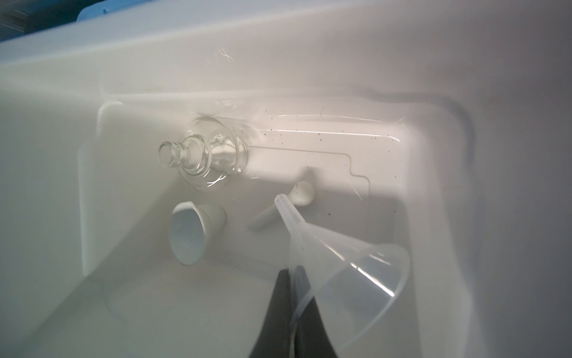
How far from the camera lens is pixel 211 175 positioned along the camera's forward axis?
0.713ft

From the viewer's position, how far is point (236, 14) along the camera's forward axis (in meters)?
0.060

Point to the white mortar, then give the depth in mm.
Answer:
[195, 232], 219 mm

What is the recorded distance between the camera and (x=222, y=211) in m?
0.266

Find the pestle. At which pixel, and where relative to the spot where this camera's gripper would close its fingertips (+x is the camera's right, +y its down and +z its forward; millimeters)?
(303, 194), offset (19, -20, 122)

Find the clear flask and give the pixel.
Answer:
(210, 158)

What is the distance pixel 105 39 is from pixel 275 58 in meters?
0.069

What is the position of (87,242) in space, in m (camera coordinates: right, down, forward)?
(-0.194, 0.072, 0.193)

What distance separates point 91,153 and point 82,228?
6.7cm

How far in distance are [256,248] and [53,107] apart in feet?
0.749

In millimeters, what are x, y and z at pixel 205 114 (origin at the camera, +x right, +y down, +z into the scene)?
(-85, -47, 207)

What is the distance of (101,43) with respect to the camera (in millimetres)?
82

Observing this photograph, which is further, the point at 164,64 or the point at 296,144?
the point at 296,144

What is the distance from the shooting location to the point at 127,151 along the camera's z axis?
21.4cm

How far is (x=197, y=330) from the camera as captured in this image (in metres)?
0.201

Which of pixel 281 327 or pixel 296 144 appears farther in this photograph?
pixel 296 144

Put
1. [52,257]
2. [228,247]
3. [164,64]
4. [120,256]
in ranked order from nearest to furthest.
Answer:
1. [164,64]
2. [52,257]
3. [120,256]
4. [228,247]

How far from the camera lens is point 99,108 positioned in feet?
0.595

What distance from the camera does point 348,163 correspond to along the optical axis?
0.684 feet

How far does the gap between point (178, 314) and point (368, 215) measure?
0.734 feet

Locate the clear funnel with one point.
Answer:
(349, 266)
